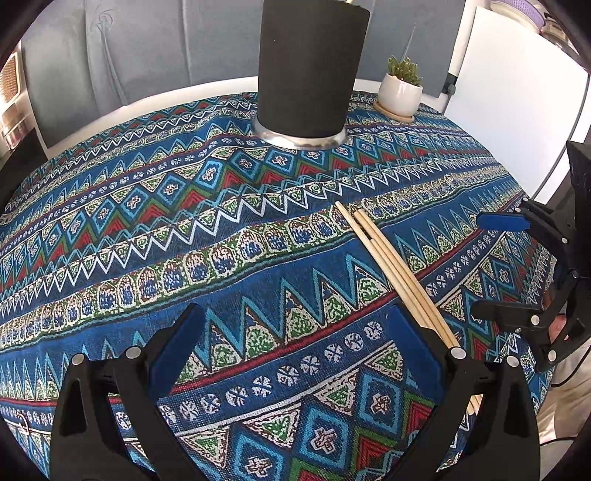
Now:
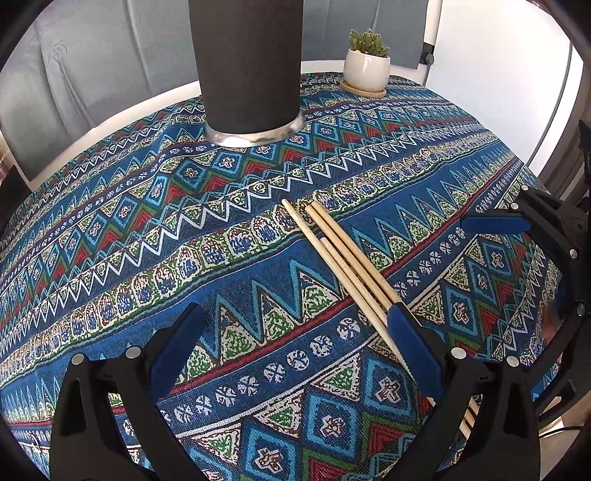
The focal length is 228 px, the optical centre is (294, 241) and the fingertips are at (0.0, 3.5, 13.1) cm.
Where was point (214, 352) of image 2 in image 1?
[278, 332]
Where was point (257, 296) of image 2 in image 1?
[318, 283]
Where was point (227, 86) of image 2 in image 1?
[286, 87]
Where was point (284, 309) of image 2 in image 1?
[342, 296]
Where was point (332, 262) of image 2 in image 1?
[381, 260]
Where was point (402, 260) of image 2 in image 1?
[432, 265]
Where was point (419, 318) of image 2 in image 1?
[445, 313]
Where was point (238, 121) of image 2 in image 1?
[291, 124]
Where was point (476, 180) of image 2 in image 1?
[488, 208]
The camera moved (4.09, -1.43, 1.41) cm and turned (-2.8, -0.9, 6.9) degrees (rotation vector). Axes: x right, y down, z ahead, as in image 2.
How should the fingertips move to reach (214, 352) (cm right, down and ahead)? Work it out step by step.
Match in image 1: (278, 332)
Lens distortion: too large to triangulate
Estimated depth ≈ 10.6 cm
Right of the camera ≈ -4.3 cm
Down from the camera ≈ 5.9 cm
Offset = (right, down, depth) - fingertips = (-4.3, 5.9, 10.6) - (0.0, 3.5, 13.1) = (-4.3, 2.4, -2.5) cm
Would closing now pinch that exact spot? maybe
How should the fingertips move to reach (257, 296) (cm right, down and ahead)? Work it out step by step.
Match in image 1: (318, 283)
Lens distortion: small
Corrected for the turn = (318, 283) rotated by (2.8, 0.9, -6.9) degrees = (326, 268)
Shift in x = 326 - 257 = 69 px
Pixels from centre = 326 - 294 = 32 px
Depth = (focal length * move right - pixels from centre * move ahead) / shift = (228 * 4.09 - 32 * 1.41) / 69 = (932.52 - 45.12) / 69 = 887.4 / 69 = 12.9 cm
Right of the camera = (x - centre x) * depth / focal length = (257 - 294) * 12.9 / 228 = -2.1 cm
Down from the camera = (y - centre y) * depth / focal length = (296 - 241) * 12.9 / 228 = 3.1 cm
Offset = (right, down, depth) - fingertips = (-2.1, 3.1, 12.9) - (0.0, 3.5, 13.1) = (-2.1, -0.4, -0.2) cm
Would closing now pinch that exact spot? maybe
